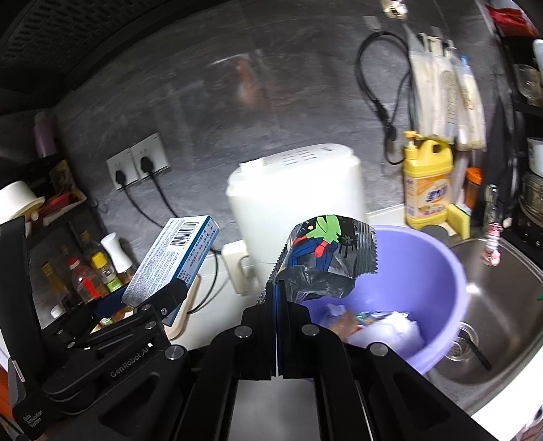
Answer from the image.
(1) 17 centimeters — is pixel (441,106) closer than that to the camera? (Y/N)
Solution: N
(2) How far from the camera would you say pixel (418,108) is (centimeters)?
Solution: 38.0
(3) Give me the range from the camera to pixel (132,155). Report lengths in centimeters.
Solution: 44.4
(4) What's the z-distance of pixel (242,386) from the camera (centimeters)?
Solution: 26.5
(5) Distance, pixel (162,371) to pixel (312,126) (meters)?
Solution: 0.485
